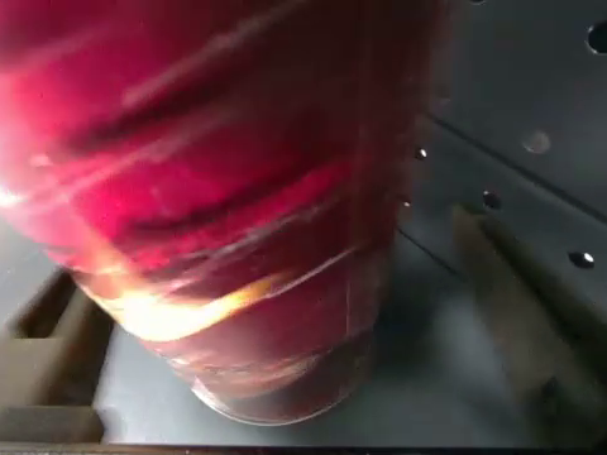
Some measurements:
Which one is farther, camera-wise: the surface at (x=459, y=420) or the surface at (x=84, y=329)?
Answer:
surface at (x=459, y=420)
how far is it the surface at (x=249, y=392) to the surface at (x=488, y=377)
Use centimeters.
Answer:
8.0
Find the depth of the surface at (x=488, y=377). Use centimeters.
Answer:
13.7
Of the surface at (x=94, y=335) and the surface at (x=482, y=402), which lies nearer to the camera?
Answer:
surface at (x=94, y=335)
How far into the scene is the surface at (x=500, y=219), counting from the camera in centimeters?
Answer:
11.5
